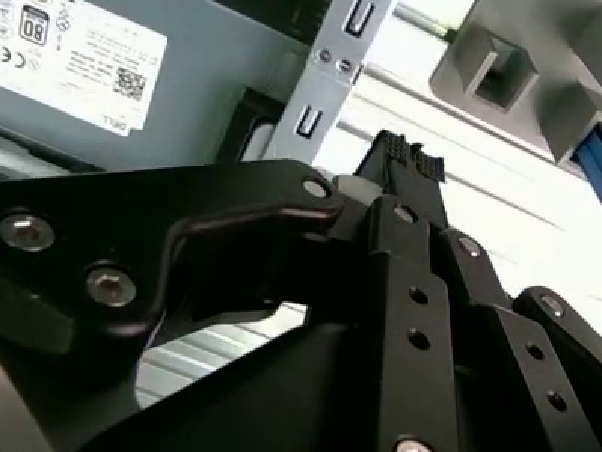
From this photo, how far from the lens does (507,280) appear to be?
1.424 ft

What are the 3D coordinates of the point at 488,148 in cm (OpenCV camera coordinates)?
(12.1, -5.0, 37.6)

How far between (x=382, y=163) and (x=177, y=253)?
74 mm

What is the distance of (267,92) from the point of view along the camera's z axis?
0.20 meters

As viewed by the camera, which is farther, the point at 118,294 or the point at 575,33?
the point at 575,33

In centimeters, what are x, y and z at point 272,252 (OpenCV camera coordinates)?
(-0.5, 0.5, 10.5)

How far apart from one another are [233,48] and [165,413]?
15.4 cm

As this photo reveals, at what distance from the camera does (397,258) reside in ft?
0.33

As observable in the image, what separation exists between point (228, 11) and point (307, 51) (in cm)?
2.8

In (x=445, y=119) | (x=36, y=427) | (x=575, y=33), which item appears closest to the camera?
(x=36, y=427)

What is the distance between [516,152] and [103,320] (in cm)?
35.0

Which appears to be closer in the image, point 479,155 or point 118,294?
point 118,294

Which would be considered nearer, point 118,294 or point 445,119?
point 118,294

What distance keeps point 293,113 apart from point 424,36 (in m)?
0.18

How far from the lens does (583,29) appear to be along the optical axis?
0.32 metres

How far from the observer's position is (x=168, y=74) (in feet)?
0.68

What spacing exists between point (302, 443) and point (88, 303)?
0.097 ft

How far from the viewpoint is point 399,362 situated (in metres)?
0.08

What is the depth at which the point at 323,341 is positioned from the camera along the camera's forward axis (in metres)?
0.09

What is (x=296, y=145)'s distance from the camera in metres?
0.20

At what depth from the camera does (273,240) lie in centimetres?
10.4

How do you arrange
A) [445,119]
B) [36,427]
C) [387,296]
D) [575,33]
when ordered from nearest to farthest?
1. [36,427]
2. [387,296]
3. [575,33]
4. [445,119]

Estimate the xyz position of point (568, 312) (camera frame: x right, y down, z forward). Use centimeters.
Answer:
(5.3, 1.7, 11.4)
